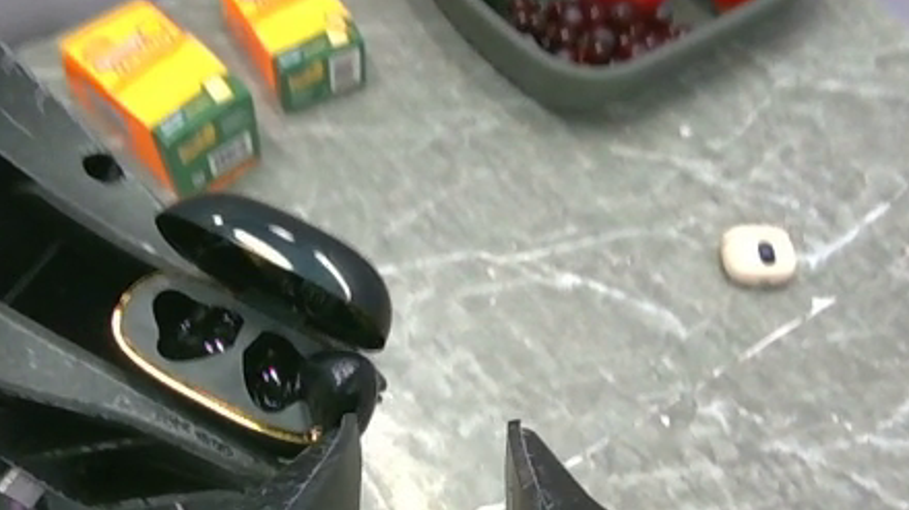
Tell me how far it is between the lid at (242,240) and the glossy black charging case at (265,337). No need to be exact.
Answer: The distance is about 0.02 m.
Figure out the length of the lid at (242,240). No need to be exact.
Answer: I'd guess 0.05 m.
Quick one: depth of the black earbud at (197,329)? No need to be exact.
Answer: Somewhere near 0.17 m.
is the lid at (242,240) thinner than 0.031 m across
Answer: Yes.
